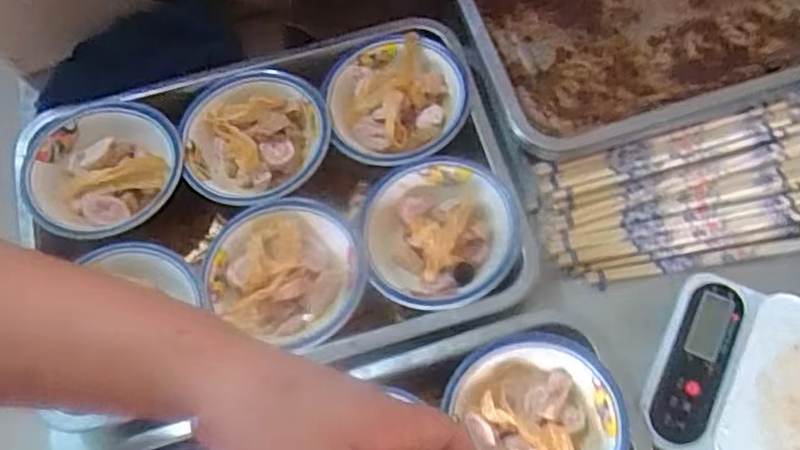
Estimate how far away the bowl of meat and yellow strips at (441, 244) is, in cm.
52.9
